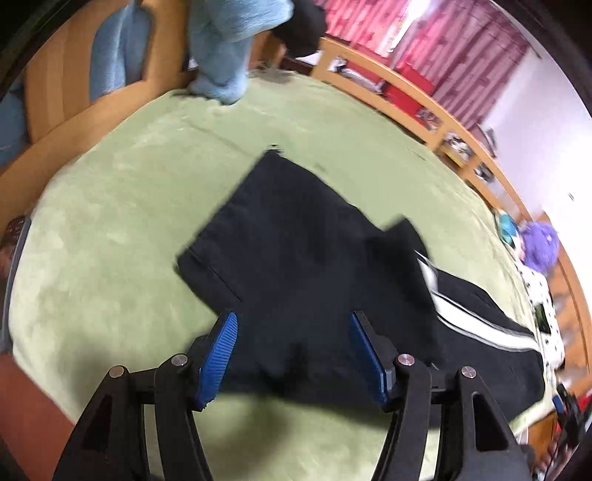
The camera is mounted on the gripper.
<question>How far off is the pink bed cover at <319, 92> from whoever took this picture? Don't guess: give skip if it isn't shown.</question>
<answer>skip</answer>
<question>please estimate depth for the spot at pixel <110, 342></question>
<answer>approximately 12.3 centimeters</answer>
